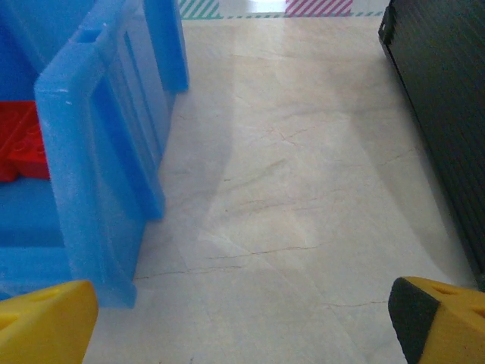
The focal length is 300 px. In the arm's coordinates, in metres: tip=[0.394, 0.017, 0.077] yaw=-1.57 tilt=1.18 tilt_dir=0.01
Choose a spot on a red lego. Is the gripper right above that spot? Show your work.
Red lego: at (23, 155)
Going straight down, the gripper lands at: (244, 345)
Error right in the picture ≈ -0.146 m
Error up in the picture ≈ 0.108 m
Picture right, in the arm's axes = (cos(yaw), sin(yaw)) = (cos(-1.57), sin(-1.57)) = (0.001, -1.000)
Picture up, in the arm's axes = (-sin(yaw), cos(yaw)) = (1.000, 0.001)
Move = error right × picture right + error up × picture up = -0.146 × (0.001, -1.000) + 0.108 × (1.000, 0.001) = (0.108, 0.146) m
Target = tip + move = (0.394, 0.017) + (0.108, 0.146) = (0.502, 0.163) m
Length of the move = √(0.108² + 0.146²) = 0.182 m
Lined up (within 0.02 m)? 0.182 ≥ 0.02, so no
